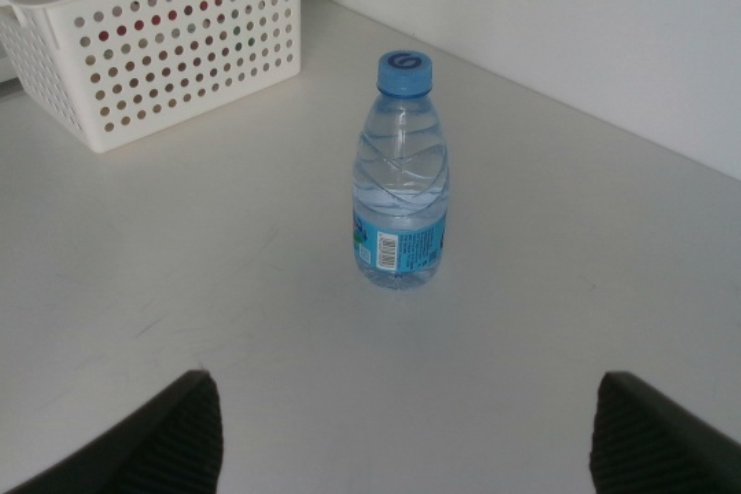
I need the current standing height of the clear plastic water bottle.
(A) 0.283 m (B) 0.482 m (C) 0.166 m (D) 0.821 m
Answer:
C
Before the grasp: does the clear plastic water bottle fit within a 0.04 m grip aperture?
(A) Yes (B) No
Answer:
B
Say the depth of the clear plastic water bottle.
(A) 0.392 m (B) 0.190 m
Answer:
A
